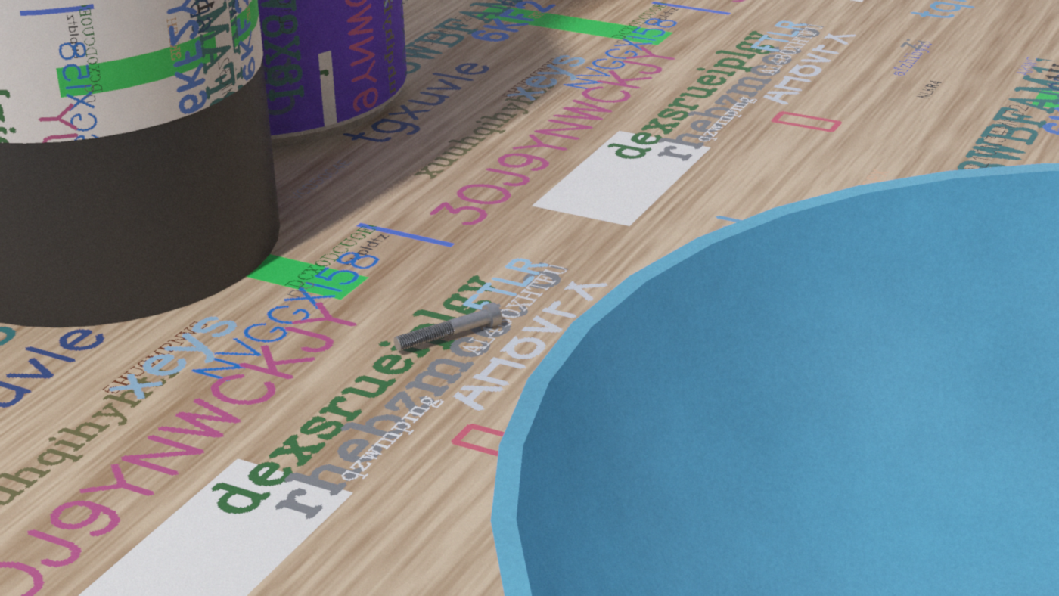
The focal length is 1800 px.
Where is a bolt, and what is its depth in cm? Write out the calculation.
Pixel: (451, 327)
Opposite edges: (395, 347), (500, 311)
Span in the image = √((500 − 395)² + (347 − 311)²) = 111 px
Real span ≈ 2.2 cm
Distance from the camera = focal length × real span ÷ span in the image = 1800 × 2.2 ÷ 111 = 35.7 cm
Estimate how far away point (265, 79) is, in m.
0.42
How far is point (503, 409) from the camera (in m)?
0.33
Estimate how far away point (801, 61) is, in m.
0.47
